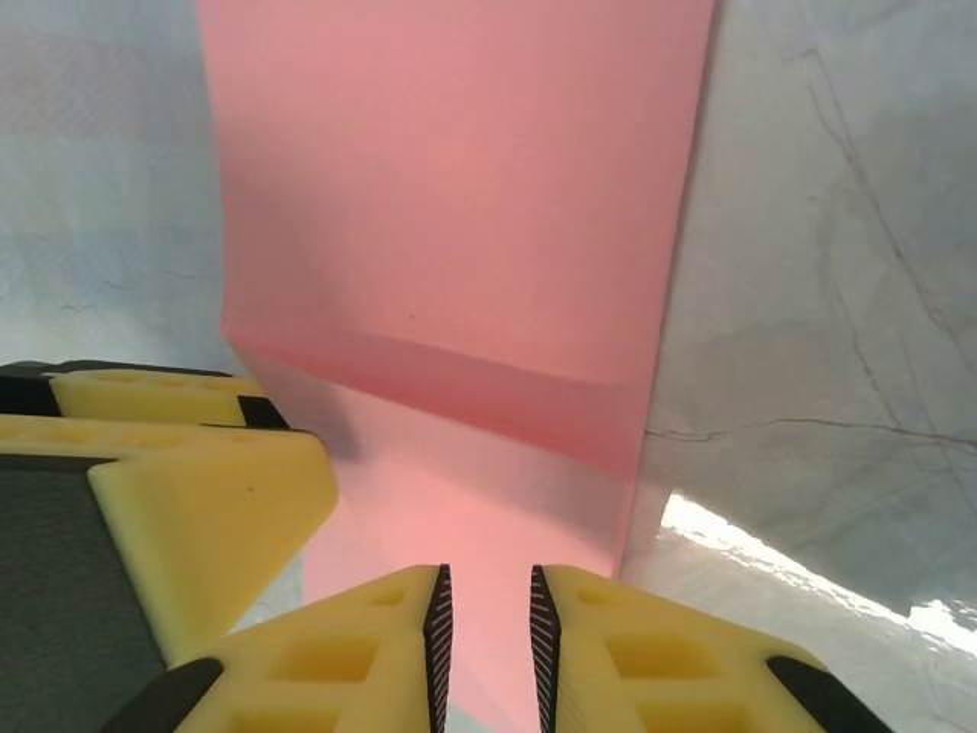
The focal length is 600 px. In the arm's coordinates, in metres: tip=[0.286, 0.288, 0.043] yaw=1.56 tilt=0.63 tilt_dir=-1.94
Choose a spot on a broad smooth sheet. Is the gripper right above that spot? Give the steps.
Broad smooth sheet: pixel (452, 174)
Where the gripper would land: (585, 509)
Gap right in the picture: about -0.029 m
Gap up in the picture: about 0.065 m
Picture right, in the arm's axes = (cos(yaw), sin(yaw)) = (cos(1.56), sin(1.56)) = (0.011, 1.000)
Picture up, in the arm's axes = (-sin(yaw), cos(yaw)) = (-1.000, 0.011)
Move = gap right * picture right + gap up * picture up = -0.029 * (0.011, 1.000) + 0.065 * (-1.000, 0.011) = (-0.065, -0.028) m
Goal = tip + move = (0.286, 0.288) + (-0.065, -0.028) = (0.221, 0.260) m
Distance to move = sqrt((-0.065)^2 + (-0.028)^2) = 0.071 m
Lined up (within 0.02 m)? 0.071 >= 0.02, so no
